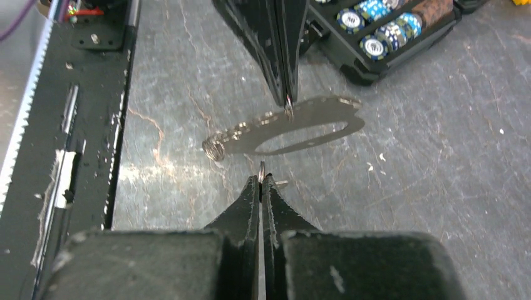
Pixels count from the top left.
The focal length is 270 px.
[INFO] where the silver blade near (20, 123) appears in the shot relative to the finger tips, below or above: above
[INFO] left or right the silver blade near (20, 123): left
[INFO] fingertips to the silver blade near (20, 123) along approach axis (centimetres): 16.3
